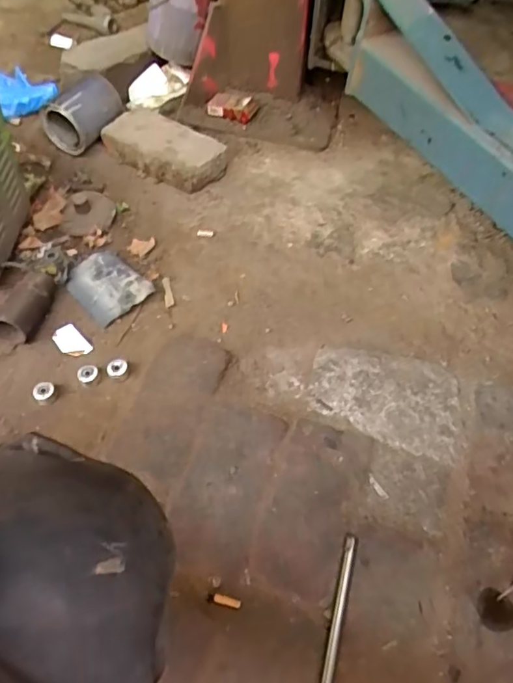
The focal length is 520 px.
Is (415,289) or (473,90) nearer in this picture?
(473,90)

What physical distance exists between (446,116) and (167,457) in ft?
2.08

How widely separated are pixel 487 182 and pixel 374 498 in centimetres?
49.0

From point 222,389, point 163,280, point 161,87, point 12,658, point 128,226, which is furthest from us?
point 161,87

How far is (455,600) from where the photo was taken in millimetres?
625

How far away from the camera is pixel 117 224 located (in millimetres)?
1003

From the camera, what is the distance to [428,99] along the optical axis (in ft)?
2.49

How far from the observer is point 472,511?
0.69m

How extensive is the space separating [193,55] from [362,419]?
0.81 m

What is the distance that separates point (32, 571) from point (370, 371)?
0.63 meters

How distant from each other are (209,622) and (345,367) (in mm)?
398

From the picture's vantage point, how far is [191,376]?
0.79 m

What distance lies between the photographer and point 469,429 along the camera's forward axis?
0.75 metres

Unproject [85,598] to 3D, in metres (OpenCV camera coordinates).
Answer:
(-0.082, 0.123, 0.248)

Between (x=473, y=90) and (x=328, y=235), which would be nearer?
(x=473, y=90)

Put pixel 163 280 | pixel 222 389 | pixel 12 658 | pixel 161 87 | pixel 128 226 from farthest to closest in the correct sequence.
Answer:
pixel 161 87 → pixel 128 226 → pixel 163 280 → pixel 222 389 → pixel 12 658

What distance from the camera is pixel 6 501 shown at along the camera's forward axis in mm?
268

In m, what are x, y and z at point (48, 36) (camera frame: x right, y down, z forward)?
(-0.516, -0.757, 1.289)

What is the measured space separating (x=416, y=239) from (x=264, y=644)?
70.6cm

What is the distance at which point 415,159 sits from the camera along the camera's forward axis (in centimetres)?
106.5

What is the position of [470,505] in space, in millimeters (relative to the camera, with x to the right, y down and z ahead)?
(285, 219, 693)

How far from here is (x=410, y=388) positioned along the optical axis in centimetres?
78.5
